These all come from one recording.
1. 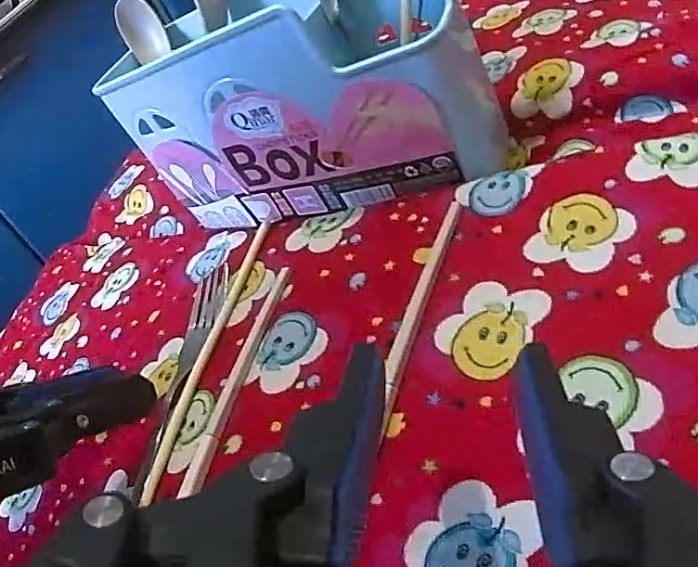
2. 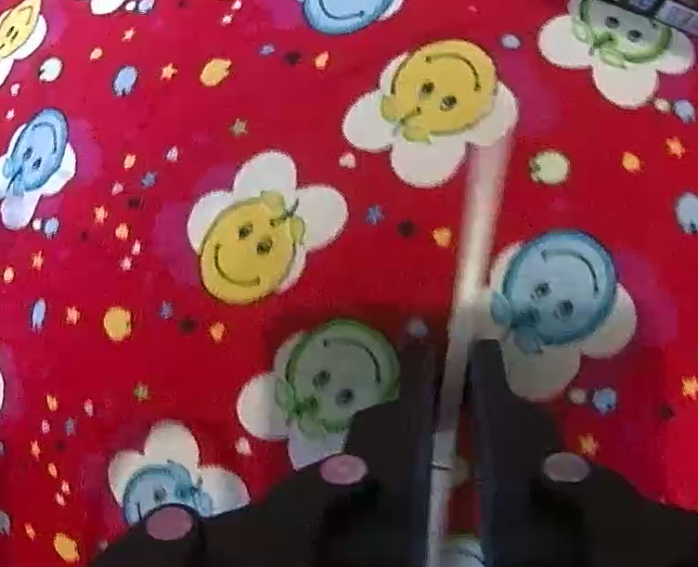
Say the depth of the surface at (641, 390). About 11.5 cm.
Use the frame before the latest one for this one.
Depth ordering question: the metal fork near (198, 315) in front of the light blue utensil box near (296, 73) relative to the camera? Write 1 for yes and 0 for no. 0
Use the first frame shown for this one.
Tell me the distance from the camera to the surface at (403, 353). About 19.1 cm.
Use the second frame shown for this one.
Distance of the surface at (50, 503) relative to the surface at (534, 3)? About 19.9 cm.
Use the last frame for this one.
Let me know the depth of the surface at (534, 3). About 12.9 cm.
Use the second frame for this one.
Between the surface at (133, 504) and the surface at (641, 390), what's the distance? About 13.3 cm.
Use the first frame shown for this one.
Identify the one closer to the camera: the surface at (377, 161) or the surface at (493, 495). The surface at (493, 495).
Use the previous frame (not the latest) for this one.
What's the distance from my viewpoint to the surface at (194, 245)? About 32.9 cm.
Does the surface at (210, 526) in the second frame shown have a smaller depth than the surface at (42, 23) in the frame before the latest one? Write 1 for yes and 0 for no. 1
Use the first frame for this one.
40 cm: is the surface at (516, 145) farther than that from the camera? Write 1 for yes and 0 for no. 0
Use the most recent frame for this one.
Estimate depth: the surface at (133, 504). About 14.1 cm.
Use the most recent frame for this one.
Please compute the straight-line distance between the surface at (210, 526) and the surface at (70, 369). About 9.7 cm.
